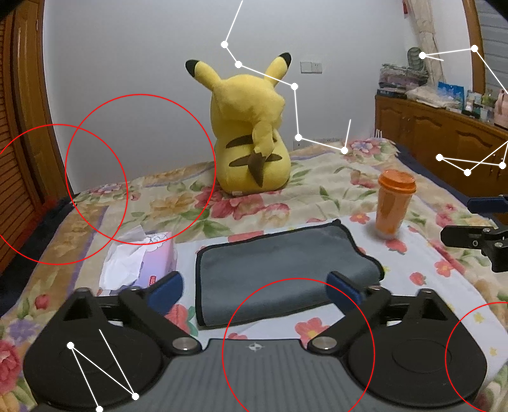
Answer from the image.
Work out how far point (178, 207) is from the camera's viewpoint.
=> 26.1 inches
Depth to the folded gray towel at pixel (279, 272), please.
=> 14.6 inches
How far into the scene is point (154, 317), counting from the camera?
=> 2.9 inches
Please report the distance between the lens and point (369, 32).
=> 49.2 inches
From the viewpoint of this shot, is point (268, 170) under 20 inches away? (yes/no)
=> no
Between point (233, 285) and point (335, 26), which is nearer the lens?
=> point (233, 285)
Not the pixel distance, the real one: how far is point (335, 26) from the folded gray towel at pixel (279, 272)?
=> 71.4 inches
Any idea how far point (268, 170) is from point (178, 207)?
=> 11.0 inches
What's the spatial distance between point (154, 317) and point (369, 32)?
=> 83.9 inches
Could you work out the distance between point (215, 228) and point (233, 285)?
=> 9.0 inches
